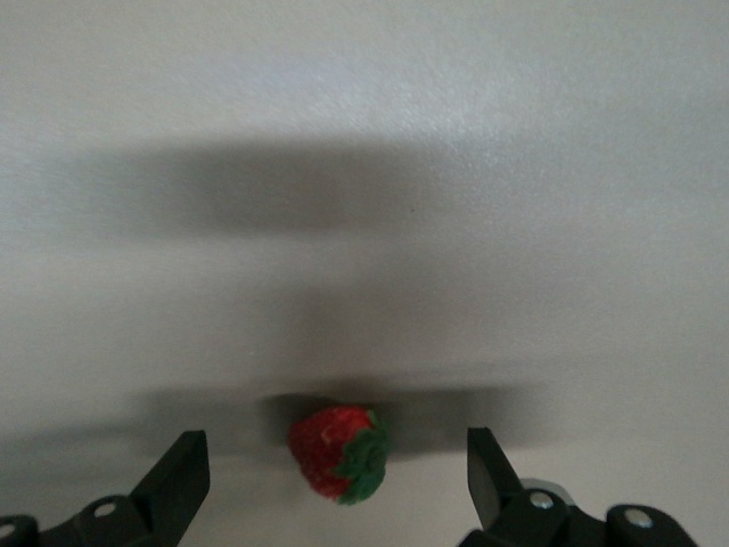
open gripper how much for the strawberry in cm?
A grasp on the strawberry requires a jaw opening of about 3.2 cm.
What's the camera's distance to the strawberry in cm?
In camera coordinates, the strawberry has a depth of 14.7 cm.
